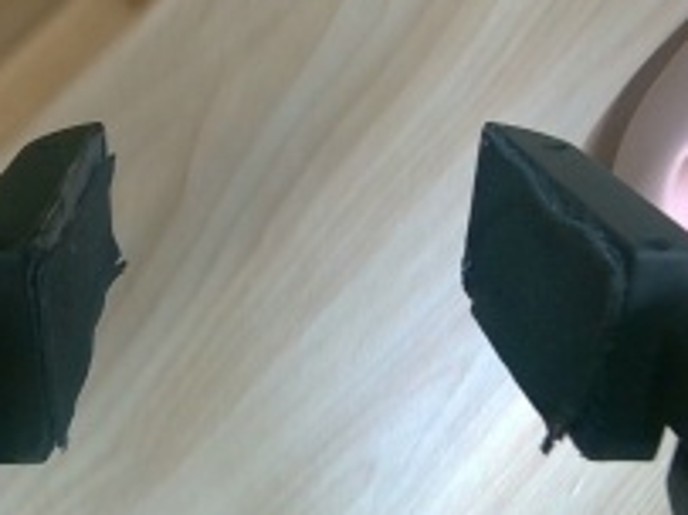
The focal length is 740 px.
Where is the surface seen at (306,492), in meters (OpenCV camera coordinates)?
(-0.014, 0.079, 0.256)

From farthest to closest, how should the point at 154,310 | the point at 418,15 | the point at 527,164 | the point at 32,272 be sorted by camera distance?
the point at 418,15 > the point at 154,310 > the point at 527,164 > the point at 32,272

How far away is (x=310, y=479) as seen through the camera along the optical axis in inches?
10.12

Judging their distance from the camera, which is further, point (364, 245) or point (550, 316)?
point (364, 245)

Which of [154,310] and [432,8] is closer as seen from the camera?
[154,310]

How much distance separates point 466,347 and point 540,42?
0.120m

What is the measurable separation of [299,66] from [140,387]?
13.1cm

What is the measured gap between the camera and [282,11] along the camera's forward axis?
0.898ft

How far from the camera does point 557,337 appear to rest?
9.4 cm

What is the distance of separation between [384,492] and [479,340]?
62mm

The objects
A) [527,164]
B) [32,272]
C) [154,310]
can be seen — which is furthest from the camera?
[154,310]

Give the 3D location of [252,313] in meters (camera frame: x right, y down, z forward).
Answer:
(-0.033, 0.019, 0.260)

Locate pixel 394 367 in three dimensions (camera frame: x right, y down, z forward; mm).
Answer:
(17, 38, 266)

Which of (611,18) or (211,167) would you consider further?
(611,18)

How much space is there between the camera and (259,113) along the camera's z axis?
0.879 ft

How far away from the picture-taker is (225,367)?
0.842ft

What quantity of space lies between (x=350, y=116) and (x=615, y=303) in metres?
0.201

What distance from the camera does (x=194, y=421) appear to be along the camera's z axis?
0.253 metres

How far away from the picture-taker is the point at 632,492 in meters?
0.274

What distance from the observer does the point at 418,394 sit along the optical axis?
26.6 centimetres

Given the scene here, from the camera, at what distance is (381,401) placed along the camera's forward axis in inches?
10.39

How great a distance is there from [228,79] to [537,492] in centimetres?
18.2
